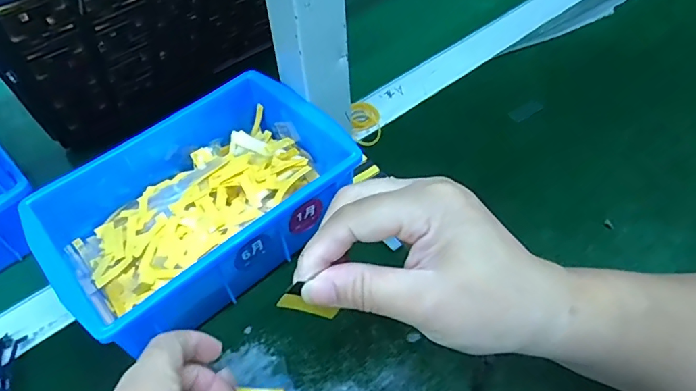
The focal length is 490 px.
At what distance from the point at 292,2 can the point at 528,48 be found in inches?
11.88

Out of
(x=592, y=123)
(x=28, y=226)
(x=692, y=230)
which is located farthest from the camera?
(x=592, y=123)

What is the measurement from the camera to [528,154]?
417 mm

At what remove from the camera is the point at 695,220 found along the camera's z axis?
364 millimetres

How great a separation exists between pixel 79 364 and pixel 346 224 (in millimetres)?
236

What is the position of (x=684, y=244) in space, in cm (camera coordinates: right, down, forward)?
(23.1, 3.4, 34.3)

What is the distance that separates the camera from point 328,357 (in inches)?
12.02

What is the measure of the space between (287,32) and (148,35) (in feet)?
0.392

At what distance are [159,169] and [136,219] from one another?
56 mm

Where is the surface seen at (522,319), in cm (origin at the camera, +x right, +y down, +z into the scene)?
(7.0, 4.9, 19.7)

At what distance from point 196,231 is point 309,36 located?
0.154m

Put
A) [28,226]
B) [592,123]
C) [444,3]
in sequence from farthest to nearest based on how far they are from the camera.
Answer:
[444,3] → [592,123] → [28,226]

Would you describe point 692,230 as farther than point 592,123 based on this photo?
No

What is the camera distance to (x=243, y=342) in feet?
1.036

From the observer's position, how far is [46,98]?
0.380 m

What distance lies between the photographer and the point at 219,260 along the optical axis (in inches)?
11.75

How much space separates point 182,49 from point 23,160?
0.219 meters

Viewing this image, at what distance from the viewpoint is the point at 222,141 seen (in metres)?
0.401

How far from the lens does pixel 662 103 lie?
51.3 cm

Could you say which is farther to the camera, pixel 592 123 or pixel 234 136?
pixel 592 123

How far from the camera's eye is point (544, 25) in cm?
53.0

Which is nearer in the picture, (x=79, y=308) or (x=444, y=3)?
(x=79, y=308)

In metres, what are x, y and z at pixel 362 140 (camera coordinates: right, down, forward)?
(0.013, -0.048, 0.431)
